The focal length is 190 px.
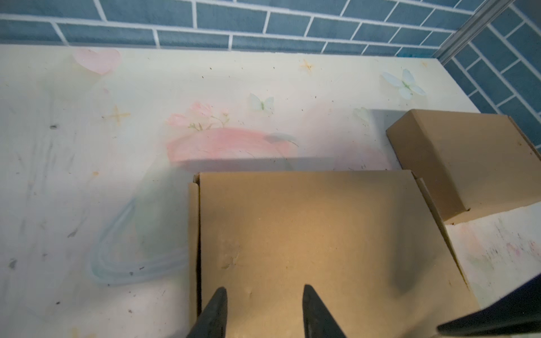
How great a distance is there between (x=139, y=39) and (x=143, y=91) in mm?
121

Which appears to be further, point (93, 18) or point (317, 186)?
point (93, 18)

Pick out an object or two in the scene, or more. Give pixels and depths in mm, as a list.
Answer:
- flat box (322, 234): 182 mm

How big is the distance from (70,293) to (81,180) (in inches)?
4.03

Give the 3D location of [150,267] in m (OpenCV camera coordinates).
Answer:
(-0.110, 0.075, 0.185)

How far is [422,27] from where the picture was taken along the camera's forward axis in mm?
475

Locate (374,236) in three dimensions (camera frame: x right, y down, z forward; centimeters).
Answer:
(11.6, 5.0, 19.5)

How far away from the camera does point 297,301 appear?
15.4 centimetres

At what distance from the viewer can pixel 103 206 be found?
0.641 feet

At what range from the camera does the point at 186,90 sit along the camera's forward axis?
27.8 centimetres

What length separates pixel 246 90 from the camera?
308mm

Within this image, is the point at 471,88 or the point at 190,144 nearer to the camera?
the point at 190,144

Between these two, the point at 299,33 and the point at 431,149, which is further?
the point at 299,33

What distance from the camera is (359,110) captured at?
14.18 inches

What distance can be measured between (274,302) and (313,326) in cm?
8.8

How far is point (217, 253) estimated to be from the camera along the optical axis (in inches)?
6.02

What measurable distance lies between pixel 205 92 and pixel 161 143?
103 millimetres

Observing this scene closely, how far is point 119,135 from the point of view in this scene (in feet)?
0.749
